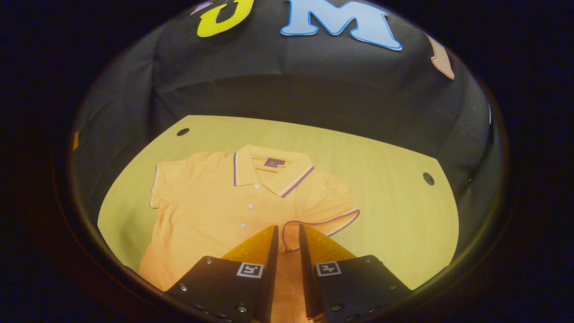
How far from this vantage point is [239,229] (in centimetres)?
19.9

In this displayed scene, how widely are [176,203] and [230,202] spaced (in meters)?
0.128

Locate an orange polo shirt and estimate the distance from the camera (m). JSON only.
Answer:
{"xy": [210, 211], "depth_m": 0.216}

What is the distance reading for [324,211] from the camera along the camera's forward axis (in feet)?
0.775

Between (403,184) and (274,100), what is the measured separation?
0.486 m

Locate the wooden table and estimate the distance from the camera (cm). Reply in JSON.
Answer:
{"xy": [395, 211], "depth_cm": 22.4}

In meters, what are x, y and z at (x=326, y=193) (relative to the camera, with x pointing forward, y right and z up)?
(0.265, 0.073, -0.061)

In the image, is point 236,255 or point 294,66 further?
point 294,66

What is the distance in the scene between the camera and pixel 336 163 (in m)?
0.334

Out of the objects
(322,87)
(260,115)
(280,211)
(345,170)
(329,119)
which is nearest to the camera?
(280,211)

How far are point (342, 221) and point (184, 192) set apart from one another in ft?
1.017

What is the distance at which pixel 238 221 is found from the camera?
0.686ft

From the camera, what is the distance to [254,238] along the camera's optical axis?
10.9 cm

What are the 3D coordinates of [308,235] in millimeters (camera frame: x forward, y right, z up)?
(118, 19, -74)

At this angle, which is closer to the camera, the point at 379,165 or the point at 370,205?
the point at 370,205

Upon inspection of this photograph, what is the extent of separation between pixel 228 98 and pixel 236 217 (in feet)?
1.607

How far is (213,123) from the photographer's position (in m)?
0.488

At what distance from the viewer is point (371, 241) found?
18.3 centimetres

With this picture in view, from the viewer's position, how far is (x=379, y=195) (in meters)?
0.259
